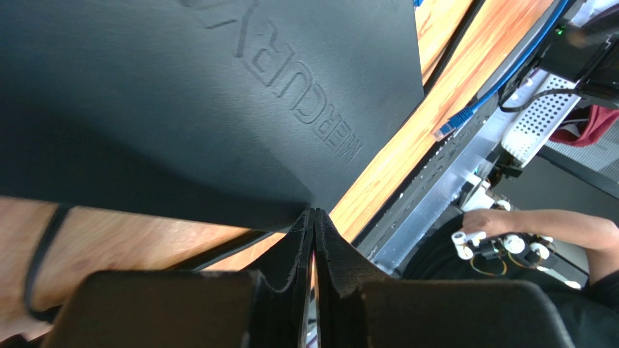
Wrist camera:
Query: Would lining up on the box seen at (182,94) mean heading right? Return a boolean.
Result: False
